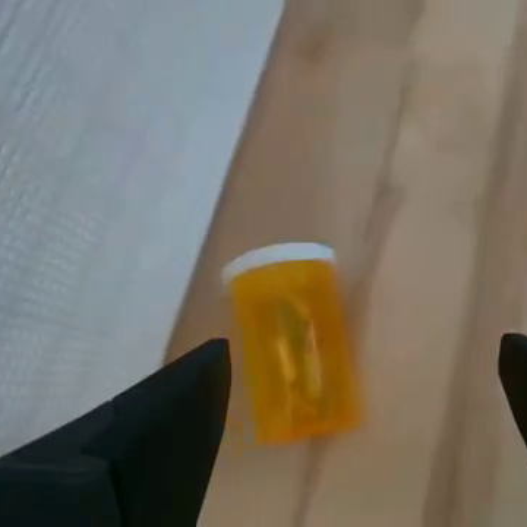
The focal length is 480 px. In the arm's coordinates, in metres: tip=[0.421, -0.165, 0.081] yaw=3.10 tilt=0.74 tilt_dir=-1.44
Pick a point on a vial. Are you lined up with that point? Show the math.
Vial: pixel (290, 359)
Spot straight below the gripper: (374, 389)
Gap right in the picture ~ -0.028 m
Gap up in the picture ~ 0.008 m
Picture right, in the arm's axes = (cos(yaw), sin(yaw)) = (cos(3.10), sin(3.10)) = (-0.999, 0.042)
Picture up, in the arm's axes = (-sin(yaw), cos(yaw)) = (-0.042, -0.999)
Move = gap right * picture right + gap up * picture up = -0.028 * (-0.999, 0.042) + 0.008 * (-0.042, -0.999) = (0.028, -0.009) m
Goal = tip + move = (0.421, -0.165) + (0.028, -0.009) = (0.449, -0.174) m
Distance to move = sqrt(0.028**2 + (-0.009)**2) = 0.029 m
Lined up (within 0.02 m)? 0.029 >= 0.02, so no
